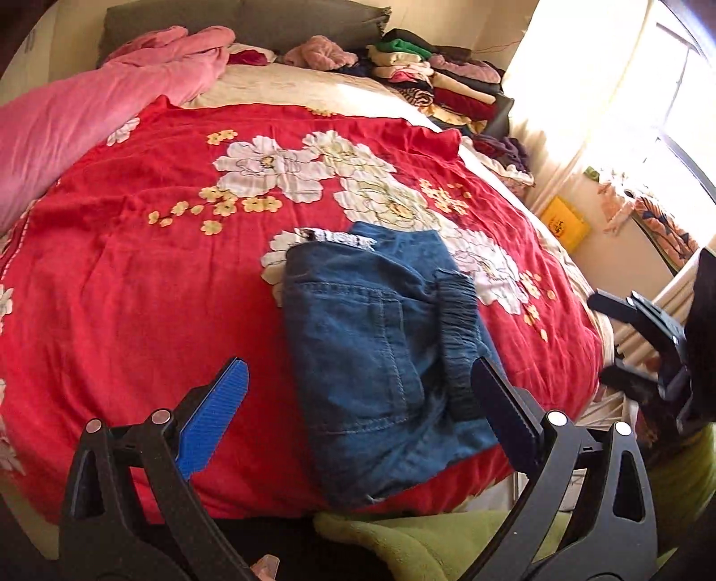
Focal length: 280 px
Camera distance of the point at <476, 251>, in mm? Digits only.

341

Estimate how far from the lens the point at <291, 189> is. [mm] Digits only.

311

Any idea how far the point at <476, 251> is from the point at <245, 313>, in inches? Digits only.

11.4

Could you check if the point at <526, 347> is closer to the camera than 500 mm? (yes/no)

Yes.

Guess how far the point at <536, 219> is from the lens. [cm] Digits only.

55.2

